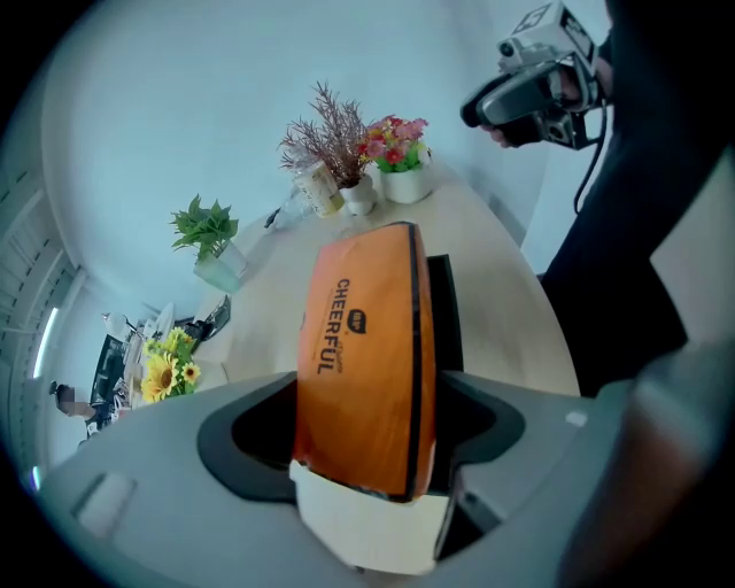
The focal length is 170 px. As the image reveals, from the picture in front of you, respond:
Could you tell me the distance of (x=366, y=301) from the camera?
0.332 ft

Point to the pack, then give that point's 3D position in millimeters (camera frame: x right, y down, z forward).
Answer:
[361, 369], at (-3, 40, 84)

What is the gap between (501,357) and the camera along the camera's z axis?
17.2 centimetres

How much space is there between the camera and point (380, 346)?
0.291ft

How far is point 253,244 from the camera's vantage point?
2.009 feet

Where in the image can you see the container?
(447, 322)

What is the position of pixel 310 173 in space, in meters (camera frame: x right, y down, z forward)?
(-0.093, -0.193, 0.247)

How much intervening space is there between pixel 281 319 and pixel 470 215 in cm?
43.6

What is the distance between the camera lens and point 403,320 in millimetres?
93

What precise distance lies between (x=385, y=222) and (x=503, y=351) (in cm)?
33.2

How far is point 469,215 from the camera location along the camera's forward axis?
0.987 feet

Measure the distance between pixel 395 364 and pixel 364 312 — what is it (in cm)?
3.3

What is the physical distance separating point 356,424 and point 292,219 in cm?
60.8

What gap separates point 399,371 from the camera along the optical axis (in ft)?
0.262

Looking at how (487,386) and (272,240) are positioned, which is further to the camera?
(272,240)

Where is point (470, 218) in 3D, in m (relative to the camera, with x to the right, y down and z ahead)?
(0.202, -0.141, 0.296)

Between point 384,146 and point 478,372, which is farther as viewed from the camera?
point 384,146

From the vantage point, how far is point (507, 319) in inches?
7.47

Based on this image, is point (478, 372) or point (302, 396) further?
point (478, 372)
